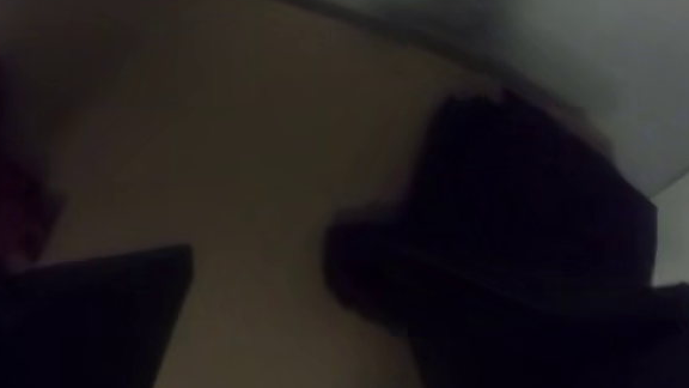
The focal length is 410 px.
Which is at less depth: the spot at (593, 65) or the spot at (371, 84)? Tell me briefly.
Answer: Closer: the spot at (371, 84)
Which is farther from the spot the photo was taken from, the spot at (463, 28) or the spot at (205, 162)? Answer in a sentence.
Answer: The spot at (463, 28) is farther.
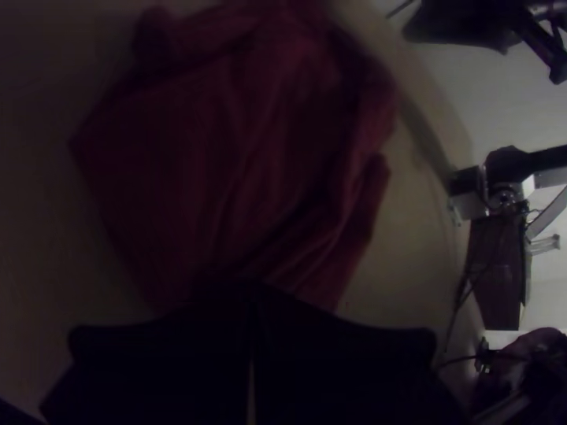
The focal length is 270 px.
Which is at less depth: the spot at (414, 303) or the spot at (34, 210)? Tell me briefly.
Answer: Closer: the spot at (34, 210)
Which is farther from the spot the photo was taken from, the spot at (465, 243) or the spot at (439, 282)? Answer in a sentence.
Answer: The spot at (465, 243) is farther.
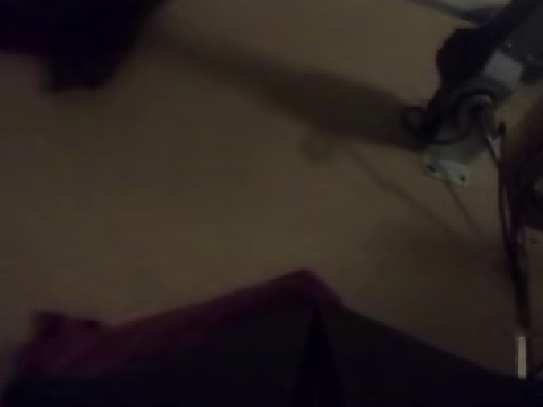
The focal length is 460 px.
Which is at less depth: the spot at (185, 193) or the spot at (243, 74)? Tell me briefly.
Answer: Closer: the spot at (185, 193)
